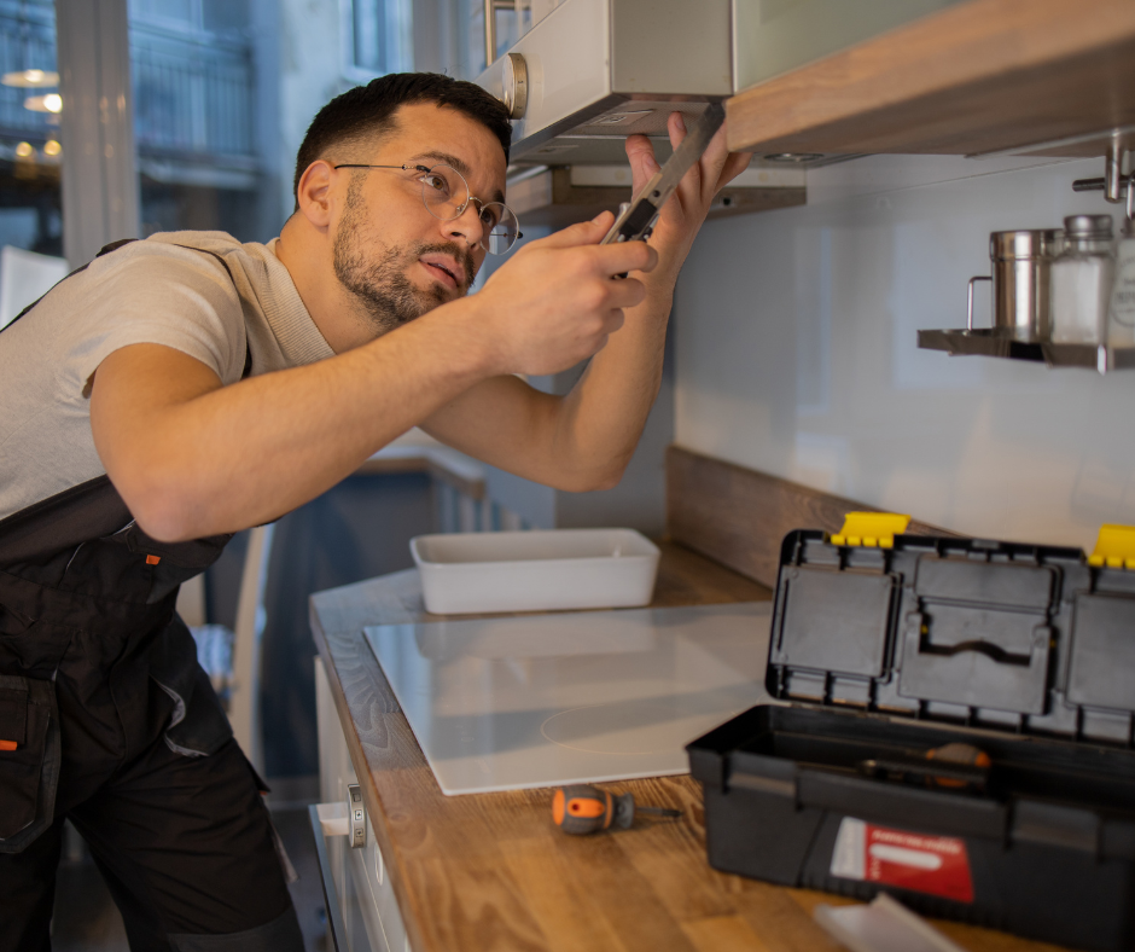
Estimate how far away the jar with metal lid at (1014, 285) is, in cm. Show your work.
Edge pixels: (1017, 229), (1018, 340)
Actual size ≈ 9.9 cm
Size in pixels = √((1018 - 1017)² + (340 - 229)²) = 111 px
Focal length ≈ 1030 px
Distance = focal length · actual size / size in pixels = 1030 · 9.9 / 111 = 91.9 cm
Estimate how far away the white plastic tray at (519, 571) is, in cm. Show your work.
Edge pixels: (419, 574), (658, 565)
Actual size ≈ 35.8 cm
Size in pixels = √((658 - 419)² + (574 - 565)²) = 239 px
Distance = focal length · actual size / size in pixels = 1030 · 35.8 / 239 = 154.3 cm
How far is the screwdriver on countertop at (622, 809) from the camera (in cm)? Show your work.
Edge pixels: (551, 810), (679, 811)
Actual size ≈ 10.1 cm
Size in pixels = √((679 - 551)² + (811 - 810)²) = 128 px
Distance = focal length · actual size / size in pixels = 1030 · 10.1 / 128 = 81.3 cm
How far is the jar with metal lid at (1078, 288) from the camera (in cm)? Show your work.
Edge pixels: (1085, 214), (1078, 344)
Actual size ≈ 10.6 cm
Size in pixels = √((1085 - 1078)² + (344 - 214)²) = 130 px
Distance = focal length · actual size / size in pixels = 1030 · 10.6 / 130 = 84.0 cm
